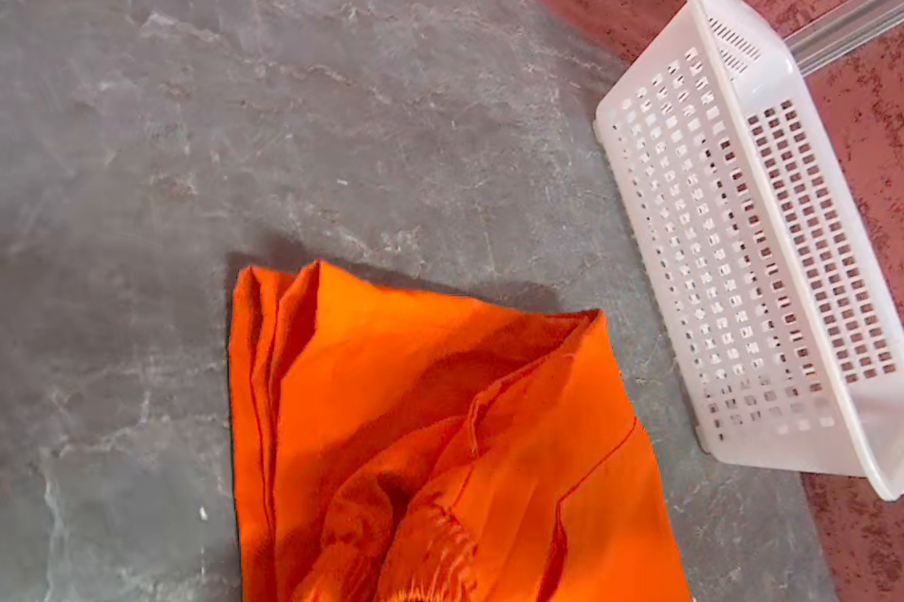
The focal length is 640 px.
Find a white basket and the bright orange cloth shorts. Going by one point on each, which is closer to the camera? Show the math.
White basket: pixel (777, 305), depth ≈ 40.5 cm
Bright orange cloth shorts: pixel (461, 554), depth ≈ 19.3 cm
Comparison: 19.3 < 40.5
Closer: bright orange cloth shorts
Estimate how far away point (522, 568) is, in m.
0.25
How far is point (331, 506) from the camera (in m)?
0.23
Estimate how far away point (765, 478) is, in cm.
54.3
